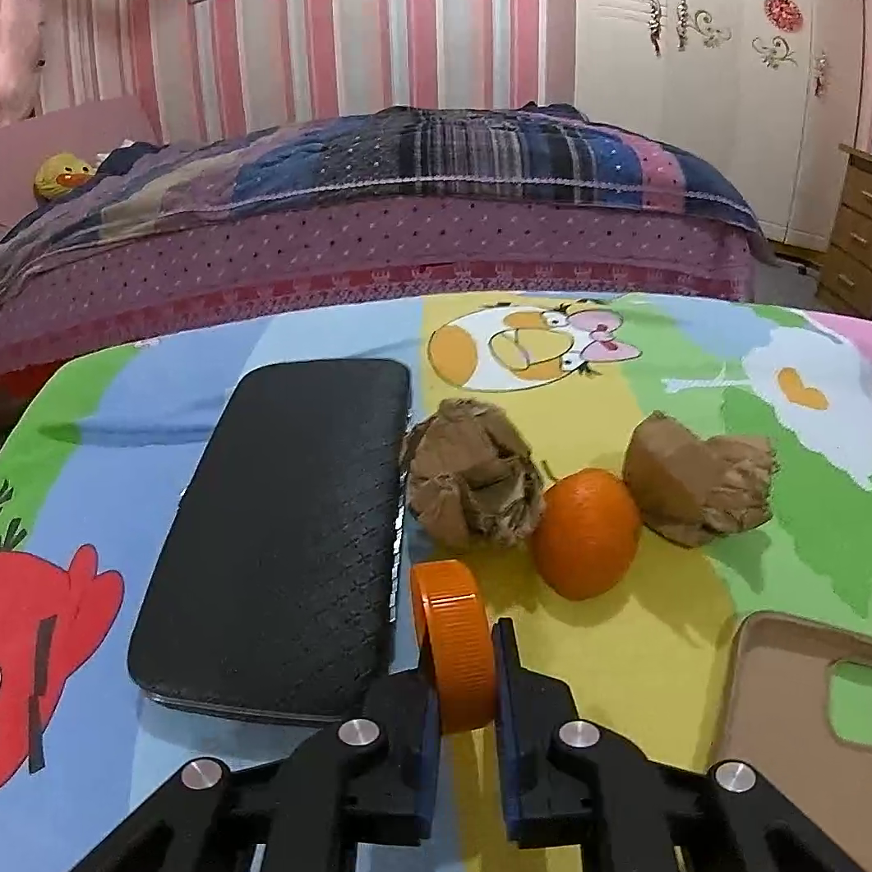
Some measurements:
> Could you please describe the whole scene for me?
A gripper is holding a ridged orange cap over a table with a bright cartoon-print cover, where a black case, two crumpled pieces of brown paper, a small orange fruit and a tan phone case are lying. Behind the table is a bed with a patchwork-style cover, in front of a striped wall and a pale wardrobe.
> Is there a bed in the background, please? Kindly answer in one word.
Yes
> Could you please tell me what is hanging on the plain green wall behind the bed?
The wall behind the bed isn't plain green; it has pink, white and greyish vertical stripes.
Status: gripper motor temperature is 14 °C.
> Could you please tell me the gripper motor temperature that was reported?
The reported gripper motor temperature is 14 °C.
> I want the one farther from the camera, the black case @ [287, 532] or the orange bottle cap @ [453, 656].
The more distant is the black case.
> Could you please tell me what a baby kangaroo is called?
A baby kangaroo is called a joey.
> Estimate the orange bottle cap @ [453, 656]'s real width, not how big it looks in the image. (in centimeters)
1.3 centimetres, roughly.
